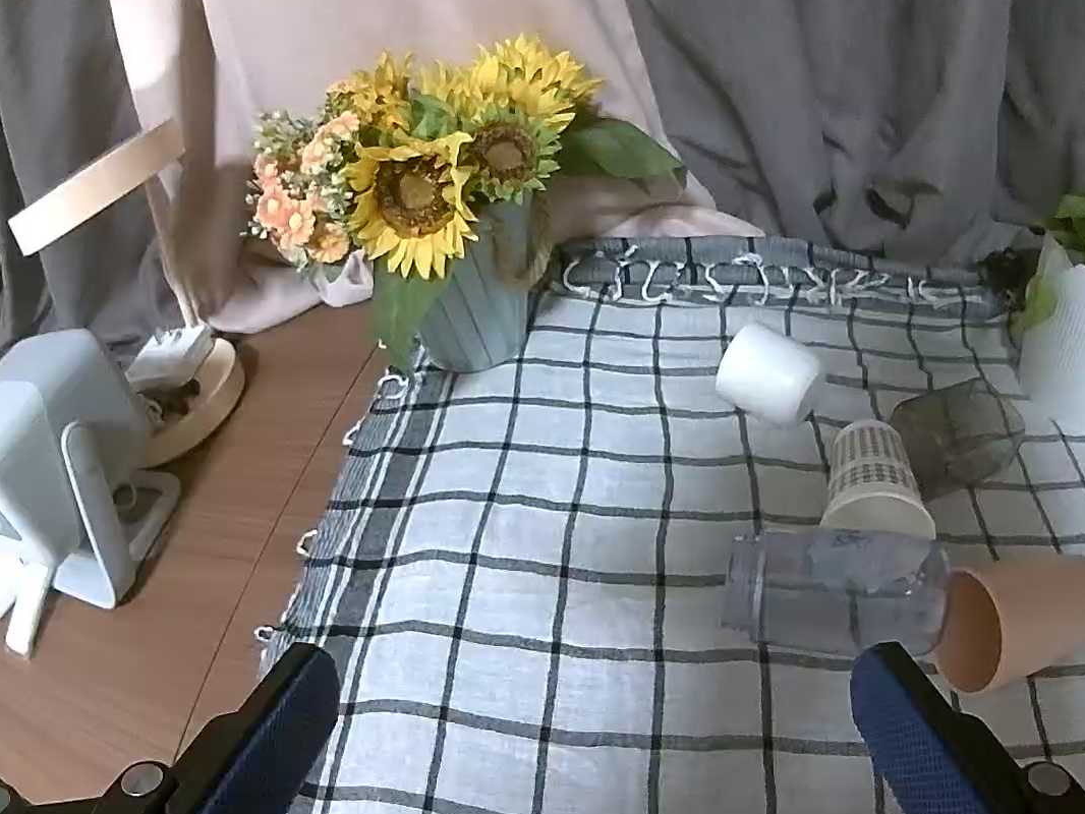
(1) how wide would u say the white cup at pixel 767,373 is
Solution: 7.4 centimeters
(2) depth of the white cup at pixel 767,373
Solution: 43.3 centimeters
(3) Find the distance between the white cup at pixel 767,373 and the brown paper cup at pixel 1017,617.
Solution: 24.2 centimeters
